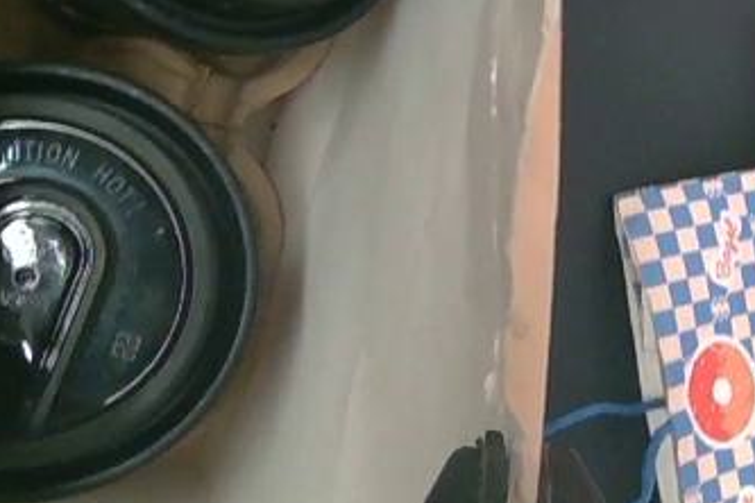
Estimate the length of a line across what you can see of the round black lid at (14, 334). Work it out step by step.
Physical size: about 8.7 cm
Edge pixels: (14, 66), (14, 499)
Apparent size = 499 - 66 = 433 px
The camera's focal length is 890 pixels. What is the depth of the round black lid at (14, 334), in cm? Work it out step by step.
Depth = focal length * physical size / apparent size = 890 * 8.7 / 433 = 17.9 cm
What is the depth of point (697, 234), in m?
0.425
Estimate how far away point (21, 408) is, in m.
0.174
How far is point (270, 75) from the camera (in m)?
0.240
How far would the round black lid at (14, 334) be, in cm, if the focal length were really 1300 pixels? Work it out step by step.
Depth = focal length * physical size / apparent size = 1300 * 8.7 / 433 = 26.1 cm
